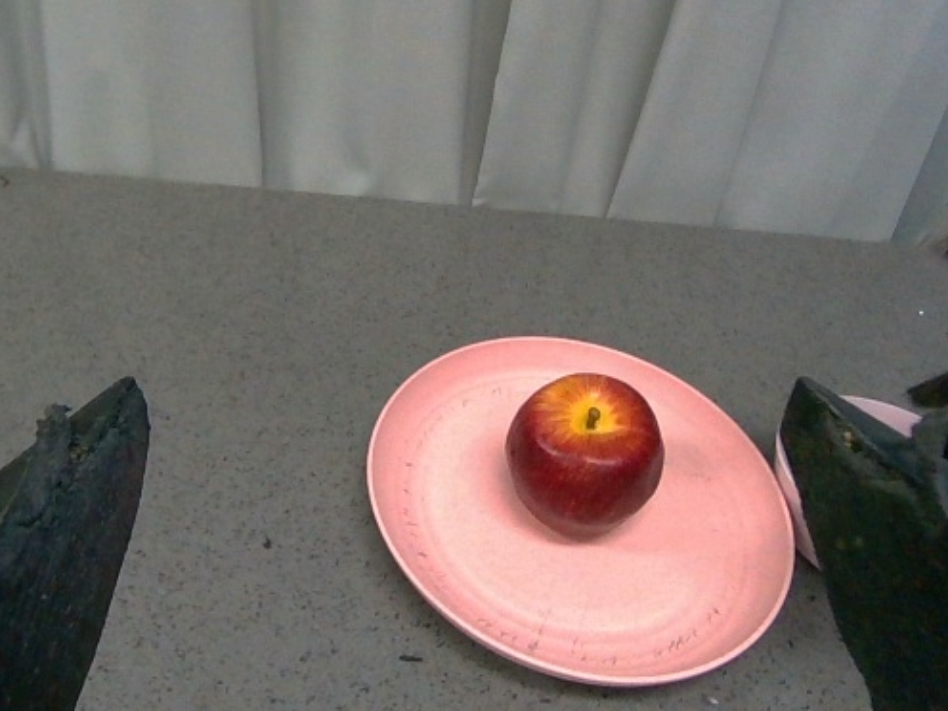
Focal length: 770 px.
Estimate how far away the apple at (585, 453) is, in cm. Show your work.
Actual size ≈ 7.7 cm
Edge pixels: (550, 382), (620, 523)
Size in pixels = √((620 - 550)² + (523 - 382)²) = 157 px
Depth = focal length · actual size / size in pixels = 770 · 7.7 / 157 = 37.8 cm
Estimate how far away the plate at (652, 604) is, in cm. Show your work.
Actual size ≈ 22.2 cm
Edge pixels: (383, 413), (776, 609)
Size in pixels = √((776 - 383)² + (609 - 413)²) = 439 px
Depth = focal length · actual size / size in pixels = 770 · 22.2 / 439 = 38.9 cm
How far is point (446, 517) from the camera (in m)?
0.42
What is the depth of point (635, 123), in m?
0.67
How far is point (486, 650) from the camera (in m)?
0.36
